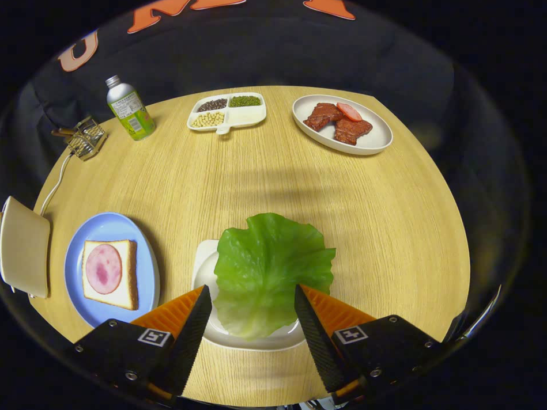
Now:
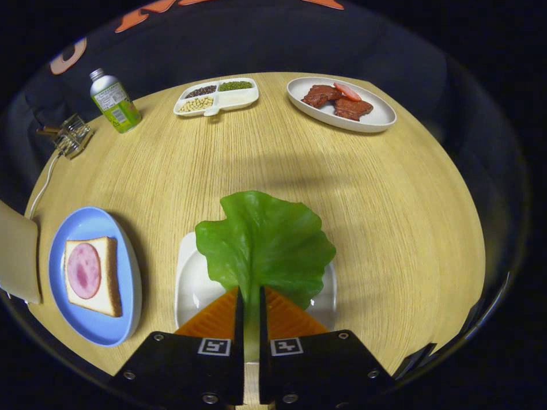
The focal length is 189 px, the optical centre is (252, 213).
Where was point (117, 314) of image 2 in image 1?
[134, 308]
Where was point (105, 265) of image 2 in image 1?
[126, 265]
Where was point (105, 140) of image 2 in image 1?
[120, 145]
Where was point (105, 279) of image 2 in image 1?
[126, 277]
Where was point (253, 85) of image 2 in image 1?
[261, 102]
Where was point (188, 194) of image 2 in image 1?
[202, 207]
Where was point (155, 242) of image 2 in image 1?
[172, 246]
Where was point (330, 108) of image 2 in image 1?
[331, 129]
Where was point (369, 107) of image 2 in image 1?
[368, 127]
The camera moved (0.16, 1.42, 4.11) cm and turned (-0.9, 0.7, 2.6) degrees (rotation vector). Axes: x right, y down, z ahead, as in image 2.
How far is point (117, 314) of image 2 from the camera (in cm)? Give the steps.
Match in image 1: (134, 308)
Lens distortion: too large to triangulate
Depth by eye ≈ 13.5 cm
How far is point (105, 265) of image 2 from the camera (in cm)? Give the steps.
Match in image 1: (126, 265)
Lens distortion: too large to triangulate
Depth by eye ≈ 15.2 cm
